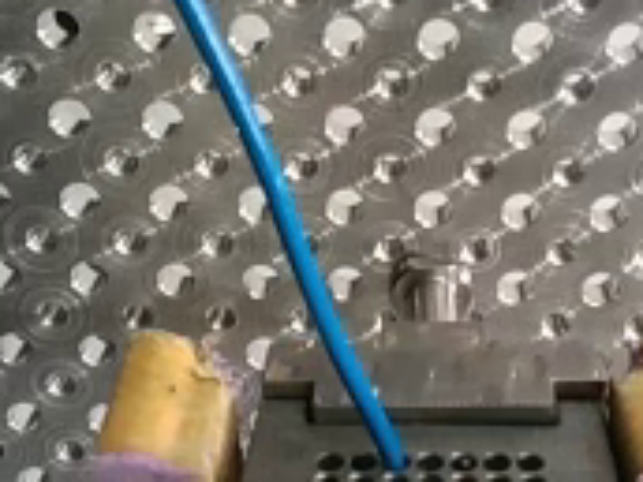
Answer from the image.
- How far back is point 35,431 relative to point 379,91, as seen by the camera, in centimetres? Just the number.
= 4.8
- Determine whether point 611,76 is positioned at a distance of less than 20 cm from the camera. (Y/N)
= N
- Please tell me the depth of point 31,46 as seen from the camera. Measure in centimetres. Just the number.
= 24.3
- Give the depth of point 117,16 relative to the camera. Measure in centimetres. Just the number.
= 23.8
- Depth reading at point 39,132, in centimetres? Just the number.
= 25.2
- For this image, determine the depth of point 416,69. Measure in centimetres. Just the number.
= 23.8
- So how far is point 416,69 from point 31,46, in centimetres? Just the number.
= 8.1
